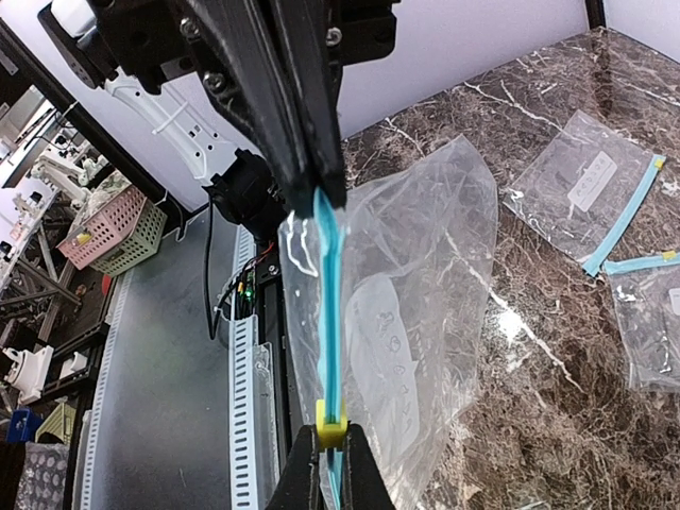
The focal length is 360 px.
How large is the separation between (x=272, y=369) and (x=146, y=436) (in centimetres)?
24.7

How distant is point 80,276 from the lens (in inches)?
125.10

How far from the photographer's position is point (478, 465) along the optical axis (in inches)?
9.89

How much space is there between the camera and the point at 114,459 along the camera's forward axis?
1.482ft

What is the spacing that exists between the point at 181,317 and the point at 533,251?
20.75 inches

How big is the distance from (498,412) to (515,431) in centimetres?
2.4

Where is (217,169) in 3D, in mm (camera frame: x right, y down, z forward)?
(-144, -110, 440)

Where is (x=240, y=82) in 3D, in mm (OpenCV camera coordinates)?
(-17, -32, 61)

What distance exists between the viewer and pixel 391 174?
518mm

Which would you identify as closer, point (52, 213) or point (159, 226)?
point (159, 226)

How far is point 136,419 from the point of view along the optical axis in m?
0.482

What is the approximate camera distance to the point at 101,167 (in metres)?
1.010

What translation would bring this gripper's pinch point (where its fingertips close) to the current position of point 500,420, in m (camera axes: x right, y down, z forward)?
(0.145, 0.088, 0.172)

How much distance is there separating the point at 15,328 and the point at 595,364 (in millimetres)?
2820

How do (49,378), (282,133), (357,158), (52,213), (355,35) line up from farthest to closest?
1. (52,213)
2. (49,378)
3. (357,158)
4. (355,35)
5. (282,133)

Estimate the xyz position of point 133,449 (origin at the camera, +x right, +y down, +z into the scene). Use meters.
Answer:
(-0.301, 0.296, 0.446)

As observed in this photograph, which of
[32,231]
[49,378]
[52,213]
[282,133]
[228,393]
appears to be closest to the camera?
[282,133]

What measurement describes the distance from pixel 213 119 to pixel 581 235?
612mm

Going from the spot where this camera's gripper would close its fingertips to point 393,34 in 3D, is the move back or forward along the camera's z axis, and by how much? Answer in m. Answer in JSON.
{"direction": "forward", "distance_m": 0.021}

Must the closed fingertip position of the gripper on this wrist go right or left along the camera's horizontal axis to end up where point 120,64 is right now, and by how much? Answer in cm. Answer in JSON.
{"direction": "left", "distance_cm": 7.0}

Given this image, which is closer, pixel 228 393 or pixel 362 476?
pixel 362 476

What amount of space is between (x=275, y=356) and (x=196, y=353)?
152 mm

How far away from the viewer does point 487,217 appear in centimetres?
39.3

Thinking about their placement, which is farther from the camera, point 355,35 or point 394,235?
point 394,235

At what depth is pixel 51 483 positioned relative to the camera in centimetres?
53.1

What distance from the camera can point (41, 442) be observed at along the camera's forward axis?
64.7cm

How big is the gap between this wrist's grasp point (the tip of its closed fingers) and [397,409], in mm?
253
